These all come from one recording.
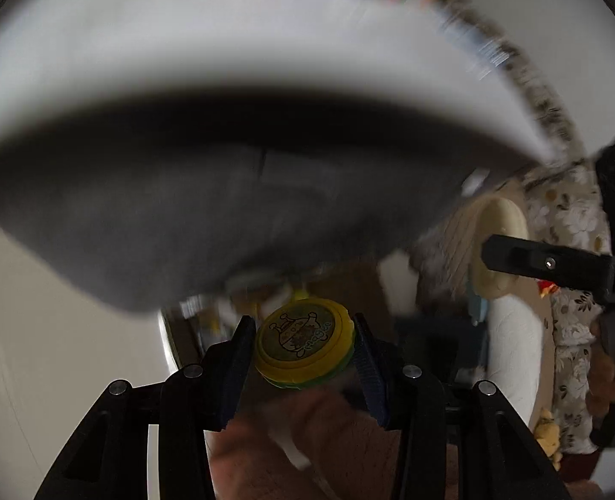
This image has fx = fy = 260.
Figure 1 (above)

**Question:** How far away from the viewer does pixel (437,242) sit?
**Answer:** about 0.855m

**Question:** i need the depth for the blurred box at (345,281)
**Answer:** about 0.578m

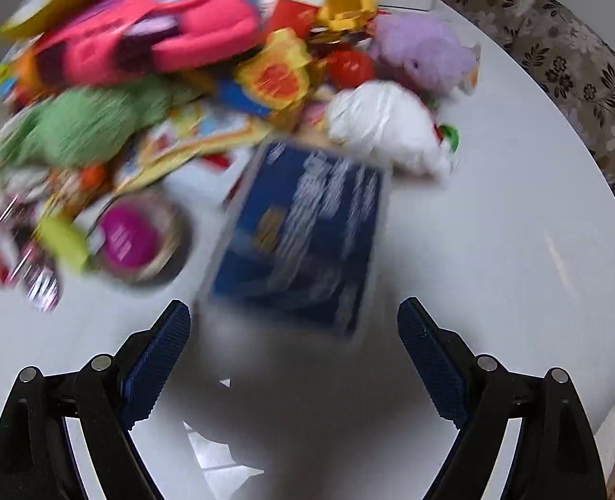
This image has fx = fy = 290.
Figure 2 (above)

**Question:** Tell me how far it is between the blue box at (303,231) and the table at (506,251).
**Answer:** about 0.133m

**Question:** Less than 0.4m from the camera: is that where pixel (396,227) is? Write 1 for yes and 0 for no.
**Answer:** 1

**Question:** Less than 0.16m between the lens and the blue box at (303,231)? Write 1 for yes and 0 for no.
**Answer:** 1

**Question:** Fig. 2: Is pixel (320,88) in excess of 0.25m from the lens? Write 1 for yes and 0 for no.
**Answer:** 0

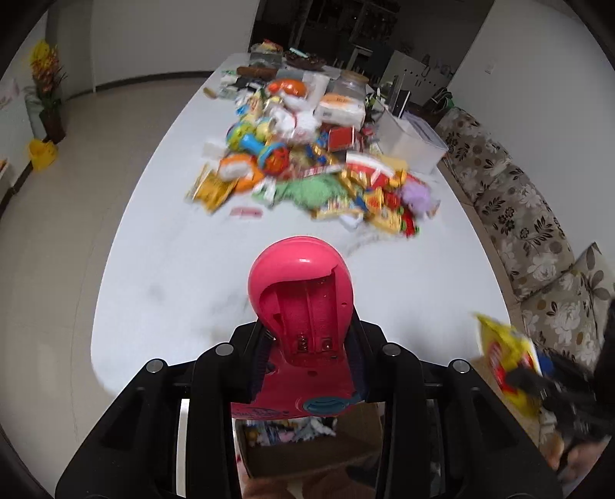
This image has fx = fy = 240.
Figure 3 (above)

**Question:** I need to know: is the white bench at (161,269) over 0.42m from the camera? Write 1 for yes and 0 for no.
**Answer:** 0

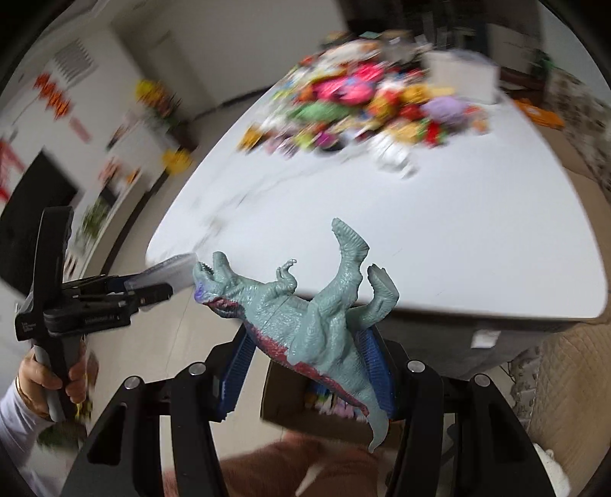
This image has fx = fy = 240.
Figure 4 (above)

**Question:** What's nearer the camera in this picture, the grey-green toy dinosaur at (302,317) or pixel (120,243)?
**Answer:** the grey-green toy dinosaur at (302,317)

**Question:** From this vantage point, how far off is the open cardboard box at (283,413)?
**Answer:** about 0.609m

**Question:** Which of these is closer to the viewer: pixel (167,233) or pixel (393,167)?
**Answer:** pixel (393,167)

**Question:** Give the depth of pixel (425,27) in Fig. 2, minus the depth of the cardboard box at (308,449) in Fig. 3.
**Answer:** -0.450m

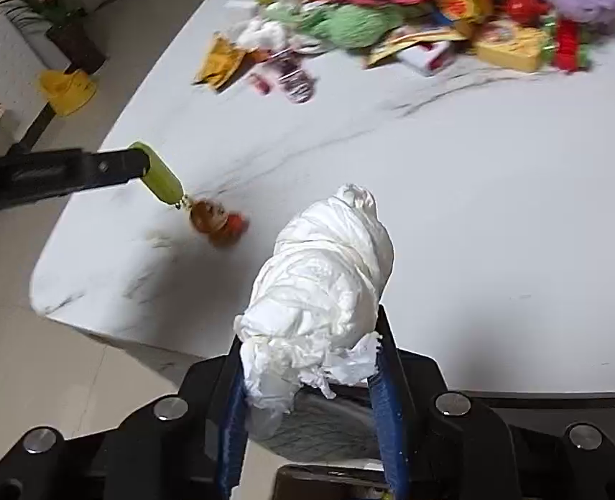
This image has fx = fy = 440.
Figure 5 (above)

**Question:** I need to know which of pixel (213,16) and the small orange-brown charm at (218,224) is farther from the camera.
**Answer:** pixel (213,16)

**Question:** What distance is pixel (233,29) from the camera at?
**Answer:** about 0.441m

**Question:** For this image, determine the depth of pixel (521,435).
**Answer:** about 0.075m

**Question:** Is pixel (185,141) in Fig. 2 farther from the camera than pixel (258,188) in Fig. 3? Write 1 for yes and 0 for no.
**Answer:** 0

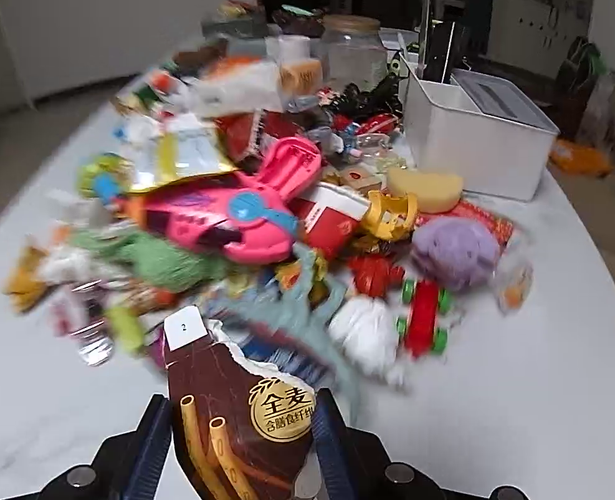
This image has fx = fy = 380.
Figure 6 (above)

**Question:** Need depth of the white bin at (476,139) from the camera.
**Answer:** about 0.373m

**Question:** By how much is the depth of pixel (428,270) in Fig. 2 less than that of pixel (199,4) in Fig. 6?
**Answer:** 2.425m

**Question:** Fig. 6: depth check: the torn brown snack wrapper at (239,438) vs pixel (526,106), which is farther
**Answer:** pixel (526,106)

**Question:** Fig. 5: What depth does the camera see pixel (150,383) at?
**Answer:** about 1.152m

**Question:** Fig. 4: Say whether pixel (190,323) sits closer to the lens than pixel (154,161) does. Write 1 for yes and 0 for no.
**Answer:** 1

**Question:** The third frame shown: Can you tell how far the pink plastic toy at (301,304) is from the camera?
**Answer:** about 0.089m

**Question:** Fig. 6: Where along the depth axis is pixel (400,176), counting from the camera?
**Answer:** about 0.388m

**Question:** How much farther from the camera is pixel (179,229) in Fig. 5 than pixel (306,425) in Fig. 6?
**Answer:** 0.252m

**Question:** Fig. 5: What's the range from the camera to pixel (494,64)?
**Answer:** about 0.330m

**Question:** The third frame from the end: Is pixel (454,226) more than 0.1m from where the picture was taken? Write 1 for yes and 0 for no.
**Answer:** 1

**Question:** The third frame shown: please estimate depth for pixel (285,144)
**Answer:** about 0.381m

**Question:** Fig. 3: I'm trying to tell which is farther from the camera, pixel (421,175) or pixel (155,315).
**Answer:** pixel (421,175)

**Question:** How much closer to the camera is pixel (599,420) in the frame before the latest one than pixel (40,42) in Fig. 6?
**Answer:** 2.285m

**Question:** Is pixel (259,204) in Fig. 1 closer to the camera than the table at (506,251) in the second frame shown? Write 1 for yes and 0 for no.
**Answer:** 0

